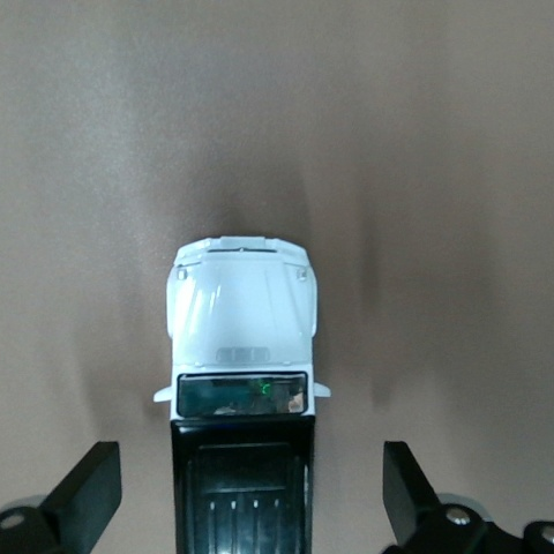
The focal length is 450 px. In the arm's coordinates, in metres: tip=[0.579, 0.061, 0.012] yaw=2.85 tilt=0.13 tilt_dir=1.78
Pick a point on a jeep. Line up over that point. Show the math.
Jeep: pixel (241, 391)
Going straight down, the gripper lands at: (252, 451)
Gap right in the image ≈ -0.002 m
Gap up in the image ≈ 0.034 m
Image right, in the arm's axes = (cos(yaw), sin(yaw)) = (cos(2.85), sin(2.85)) = (-0.958, 0.287)
Image up, in the arm's axes = (-sin(yaw), cos(yaw)) = (-0.287, -0.958)
Move = gap right × image right + gap up × image up = -0.002 × (-0.958, 0.287) + 0.034 × (-0.287, -0.958) = (-0.008, -0.033) m
New position = tip + move = (0.579, 0.061) + (-0.008, -0.033) = (0.571, 0.028) m
Length of the move = √((-0.008)² + (-0.033)²) = 0.034 m
Lined up before moving (within 0.02 m)? 0.034 ≥ 0.02, so no
